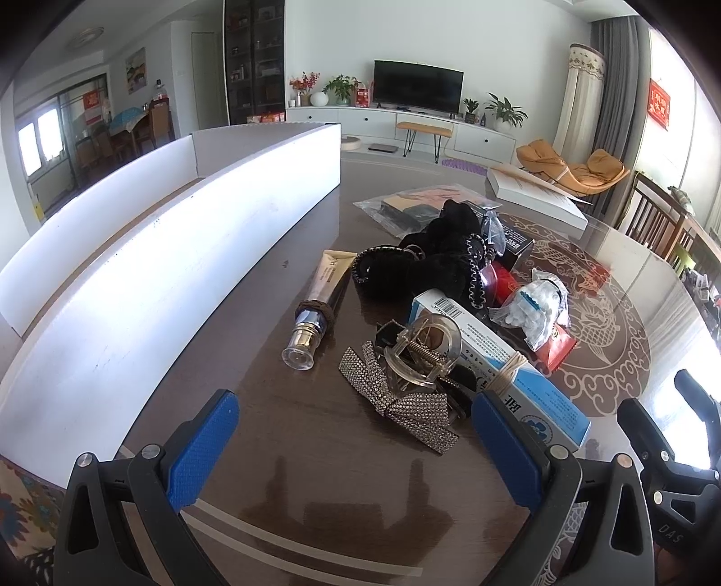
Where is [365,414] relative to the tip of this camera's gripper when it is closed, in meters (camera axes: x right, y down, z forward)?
(0.008, 0.029, 0.034)

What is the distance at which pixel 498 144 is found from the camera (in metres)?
2.09

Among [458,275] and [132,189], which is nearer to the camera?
[458,275]

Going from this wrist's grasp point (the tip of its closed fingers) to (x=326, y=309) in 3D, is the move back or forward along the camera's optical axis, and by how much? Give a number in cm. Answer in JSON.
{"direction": "forward", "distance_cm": 6.2}

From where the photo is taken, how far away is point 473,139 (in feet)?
7.03

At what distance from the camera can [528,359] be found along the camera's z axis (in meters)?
0.19

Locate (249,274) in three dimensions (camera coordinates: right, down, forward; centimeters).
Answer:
(-9.9, -3.7, 25.1)

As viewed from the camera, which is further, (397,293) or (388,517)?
(397,293)

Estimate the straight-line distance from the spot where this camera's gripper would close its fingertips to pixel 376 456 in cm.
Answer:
5.3

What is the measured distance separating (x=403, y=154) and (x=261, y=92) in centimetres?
187.4

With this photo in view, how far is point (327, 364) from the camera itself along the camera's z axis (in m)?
0.19

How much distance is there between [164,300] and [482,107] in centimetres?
308.7

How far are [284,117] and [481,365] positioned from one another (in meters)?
3.22

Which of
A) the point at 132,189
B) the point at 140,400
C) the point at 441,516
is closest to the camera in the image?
the point at 441,516

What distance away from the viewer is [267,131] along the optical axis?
33.7cm

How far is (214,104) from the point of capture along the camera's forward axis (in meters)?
3.22

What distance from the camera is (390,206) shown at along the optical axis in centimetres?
32.6

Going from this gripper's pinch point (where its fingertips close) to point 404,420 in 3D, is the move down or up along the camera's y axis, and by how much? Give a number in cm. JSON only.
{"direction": "down", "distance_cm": 2.8}

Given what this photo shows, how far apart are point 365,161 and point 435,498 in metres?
0.55

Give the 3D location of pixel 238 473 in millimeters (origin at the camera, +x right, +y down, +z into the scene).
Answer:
(-67, 94, 133)

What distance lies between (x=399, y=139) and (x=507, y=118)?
1144 millimetres

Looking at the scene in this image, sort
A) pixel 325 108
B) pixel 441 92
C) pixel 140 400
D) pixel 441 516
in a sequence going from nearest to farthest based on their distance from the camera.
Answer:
pixel 441 516 → pixel 140 400 → pixel 441 92 → pixel 325 108

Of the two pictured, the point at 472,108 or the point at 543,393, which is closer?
the point at 543,393

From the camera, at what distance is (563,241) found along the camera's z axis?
0.34 m

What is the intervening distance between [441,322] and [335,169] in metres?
0.32

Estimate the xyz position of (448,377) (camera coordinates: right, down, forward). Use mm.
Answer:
(59, 40, 162)

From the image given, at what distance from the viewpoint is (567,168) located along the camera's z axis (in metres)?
1.26
